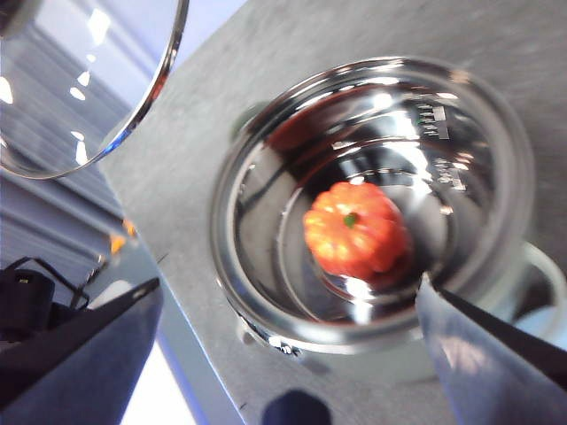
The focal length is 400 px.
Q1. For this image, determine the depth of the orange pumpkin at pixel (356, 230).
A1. 30.1cm

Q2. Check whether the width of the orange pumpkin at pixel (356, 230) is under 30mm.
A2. no

